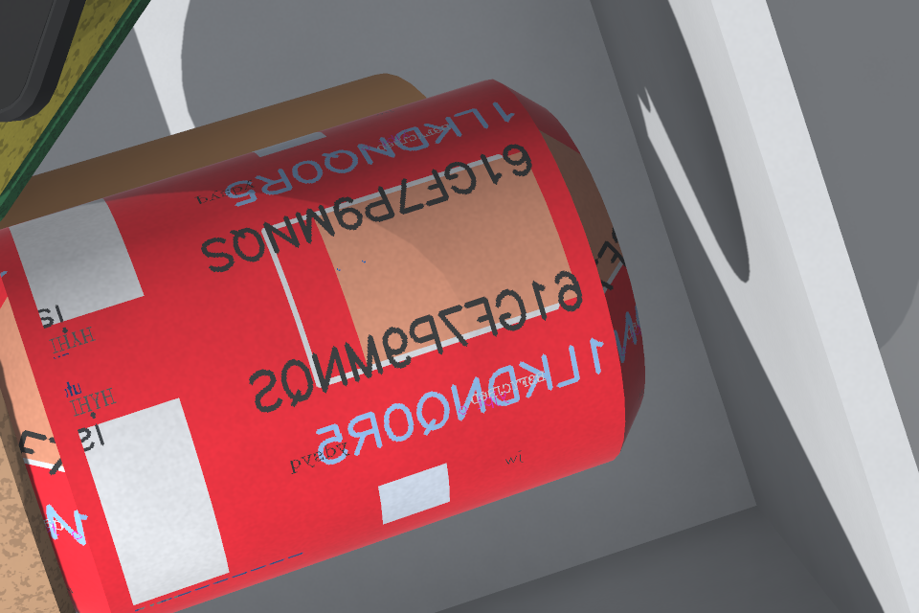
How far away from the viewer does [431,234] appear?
32.8 cm

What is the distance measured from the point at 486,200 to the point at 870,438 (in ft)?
0.216

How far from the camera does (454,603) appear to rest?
534 mm

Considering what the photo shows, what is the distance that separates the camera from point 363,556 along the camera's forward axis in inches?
20.99

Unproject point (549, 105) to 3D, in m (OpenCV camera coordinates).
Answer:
(0.021, -0.047, 0.525)

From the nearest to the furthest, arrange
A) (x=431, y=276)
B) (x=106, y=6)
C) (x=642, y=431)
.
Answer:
(x=431, y=276), (x=106, y=6), (x=642, y=431)

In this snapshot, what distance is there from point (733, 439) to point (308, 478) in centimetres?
22.2

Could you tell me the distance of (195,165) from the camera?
426mm

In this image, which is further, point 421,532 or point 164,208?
point 421,532

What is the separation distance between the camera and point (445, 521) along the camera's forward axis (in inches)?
20.96

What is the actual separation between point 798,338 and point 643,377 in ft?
0.083

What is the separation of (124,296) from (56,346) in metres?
0.012

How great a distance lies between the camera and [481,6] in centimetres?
52.3

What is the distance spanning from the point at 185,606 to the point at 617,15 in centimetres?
17.6

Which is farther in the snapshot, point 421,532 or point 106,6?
point 421,532

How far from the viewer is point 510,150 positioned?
33.5cm

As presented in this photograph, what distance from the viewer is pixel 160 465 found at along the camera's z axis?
0.319 meters

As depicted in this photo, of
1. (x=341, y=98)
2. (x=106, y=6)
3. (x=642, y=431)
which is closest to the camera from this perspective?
(x=106, y=6)

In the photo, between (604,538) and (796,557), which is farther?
(604,538)

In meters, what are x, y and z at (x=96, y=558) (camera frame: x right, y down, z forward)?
(-0.052, 0.036, 0.321)

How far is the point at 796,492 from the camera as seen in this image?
42.2 centimetres

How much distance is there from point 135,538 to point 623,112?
23.4cm

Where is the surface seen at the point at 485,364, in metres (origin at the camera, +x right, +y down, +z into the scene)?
(0.004, 0.009, 0.328)
